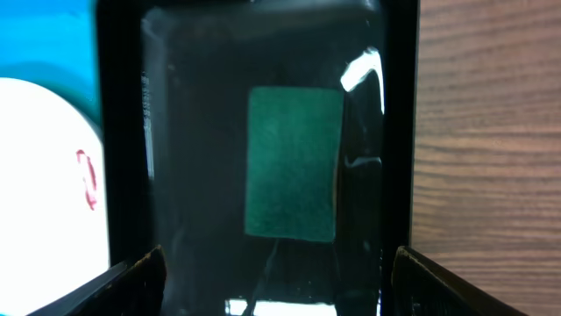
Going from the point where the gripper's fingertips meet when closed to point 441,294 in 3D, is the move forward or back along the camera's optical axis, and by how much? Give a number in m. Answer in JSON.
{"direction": "back", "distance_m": 0.027}

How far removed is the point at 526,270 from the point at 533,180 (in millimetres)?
58

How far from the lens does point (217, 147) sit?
20.5cm

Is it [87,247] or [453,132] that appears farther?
[87,247]

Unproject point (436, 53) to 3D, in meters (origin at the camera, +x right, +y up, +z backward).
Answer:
(0.100, 0.065, -0.178)

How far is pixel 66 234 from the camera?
0.766 feet

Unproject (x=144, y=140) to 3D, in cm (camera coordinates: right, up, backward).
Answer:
(-10.0, 1.2, -21.1)

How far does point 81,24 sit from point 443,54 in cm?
25.8

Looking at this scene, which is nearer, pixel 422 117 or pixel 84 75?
pixel 422 117

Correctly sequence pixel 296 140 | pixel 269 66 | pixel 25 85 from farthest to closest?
pixel 25 85 > pixel 269 66 > pixel 296 140

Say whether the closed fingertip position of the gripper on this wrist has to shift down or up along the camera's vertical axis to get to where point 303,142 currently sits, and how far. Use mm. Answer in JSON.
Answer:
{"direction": "up", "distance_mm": 43}

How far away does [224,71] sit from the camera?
0.199 meters

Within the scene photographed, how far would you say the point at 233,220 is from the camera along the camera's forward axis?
209 mm

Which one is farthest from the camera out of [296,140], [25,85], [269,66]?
[25,85]

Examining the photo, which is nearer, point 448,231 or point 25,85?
point 448,231

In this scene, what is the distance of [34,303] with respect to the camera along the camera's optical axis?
0.805 feet

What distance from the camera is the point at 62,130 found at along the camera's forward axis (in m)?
0.225

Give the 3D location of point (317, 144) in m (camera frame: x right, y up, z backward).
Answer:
(0.023, 0.007, -0.166)

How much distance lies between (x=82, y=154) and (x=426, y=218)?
0.851 ft

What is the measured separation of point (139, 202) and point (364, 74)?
18.1 centimetres

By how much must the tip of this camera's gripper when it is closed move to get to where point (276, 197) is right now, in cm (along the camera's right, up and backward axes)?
(-0.1, 1.0, -7.9)

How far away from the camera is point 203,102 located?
0.203 metres

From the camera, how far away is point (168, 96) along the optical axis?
0.207 m

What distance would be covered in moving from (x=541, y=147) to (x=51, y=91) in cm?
33.8

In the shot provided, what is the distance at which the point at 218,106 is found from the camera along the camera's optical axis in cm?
20.2

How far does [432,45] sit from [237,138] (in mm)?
140

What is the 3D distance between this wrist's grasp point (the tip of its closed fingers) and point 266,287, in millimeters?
130
